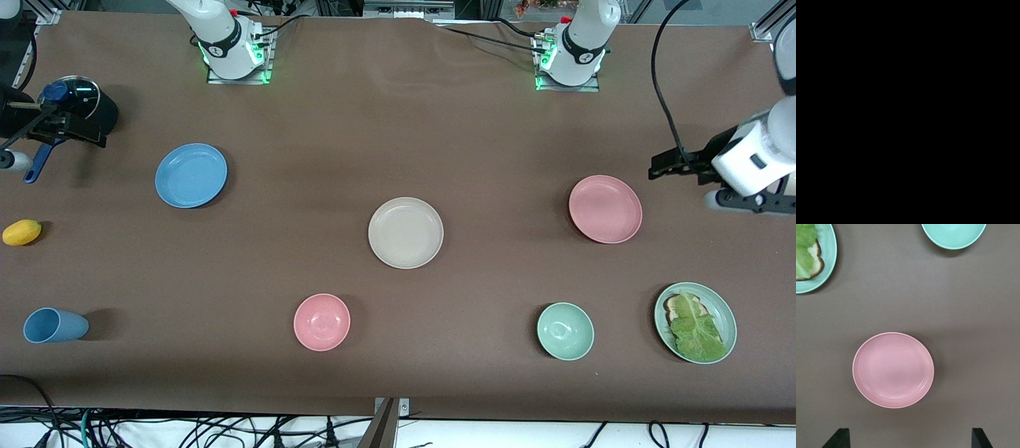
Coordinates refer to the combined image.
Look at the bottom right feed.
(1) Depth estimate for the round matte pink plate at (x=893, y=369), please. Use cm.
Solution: Around 53.0 cm.
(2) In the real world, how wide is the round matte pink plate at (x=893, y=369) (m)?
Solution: 0.199 m
